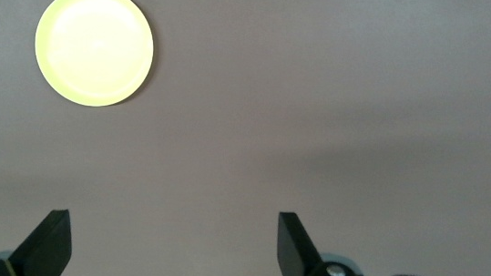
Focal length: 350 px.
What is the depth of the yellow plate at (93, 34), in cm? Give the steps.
Actual size ~ 18.4 cm
Edge pixels: (35, 46), (152, 46)
Size in the image = 152 - 35 = 117 px
Distance from the camera = focal length * actual size / size in the image = 350 * 18.4 / 117 = 55.0 cm
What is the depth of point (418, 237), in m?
0.583
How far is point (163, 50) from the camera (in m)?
0.562
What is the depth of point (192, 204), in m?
0.586
